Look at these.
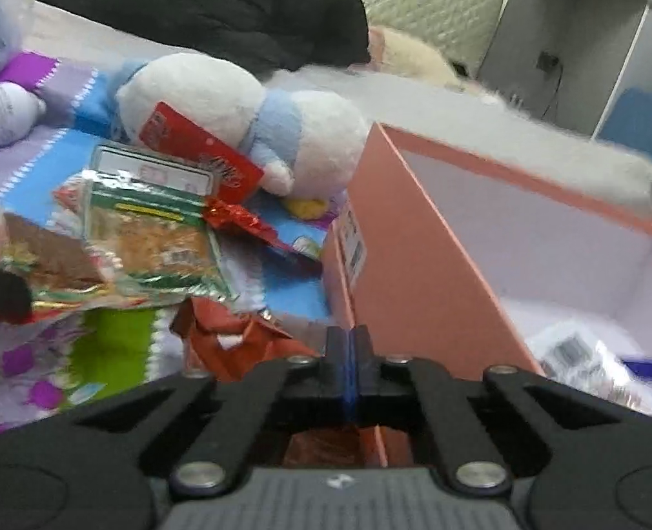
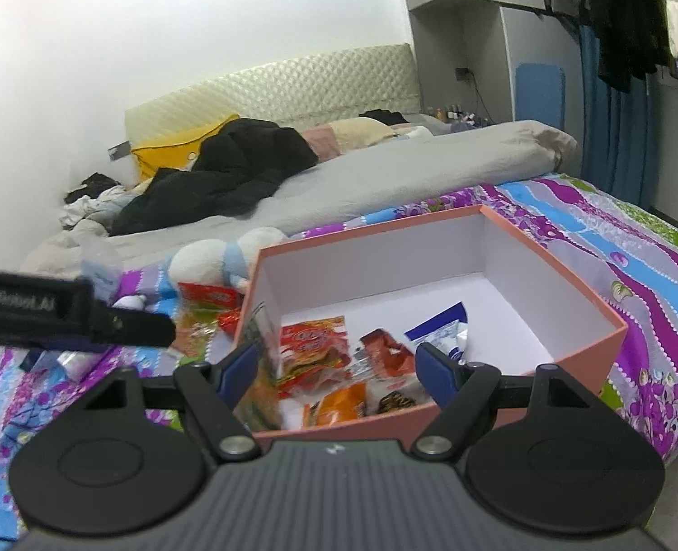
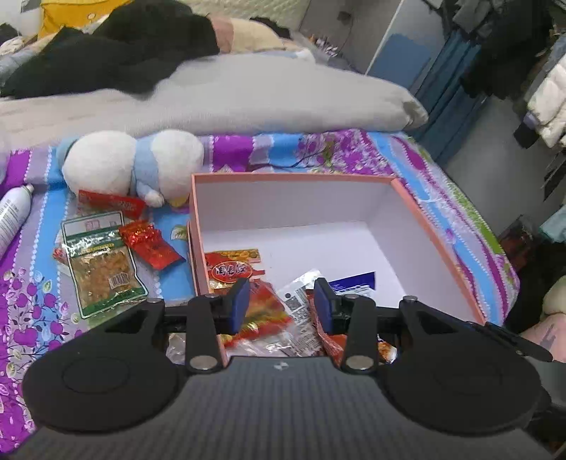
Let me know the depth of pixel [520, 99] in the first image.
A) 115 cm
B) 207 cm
B
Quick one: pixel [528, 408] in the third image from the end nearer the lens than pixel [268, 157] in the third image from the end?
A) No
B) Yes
B
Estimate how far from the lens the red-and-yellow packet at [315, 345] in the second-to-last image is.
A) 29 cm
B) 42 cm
B
